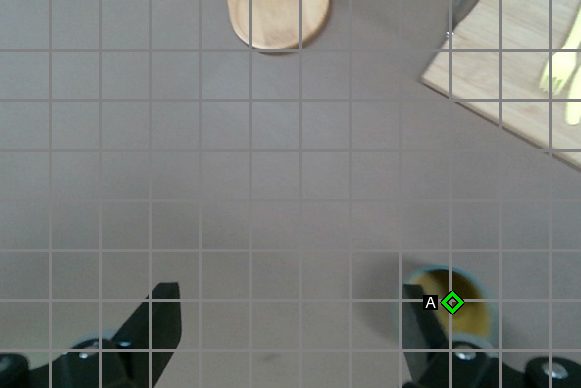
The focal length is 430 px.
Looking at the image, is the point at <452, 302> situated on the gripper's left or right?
Right.
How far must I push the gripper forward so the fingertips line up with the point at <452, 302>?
26.2 cm.
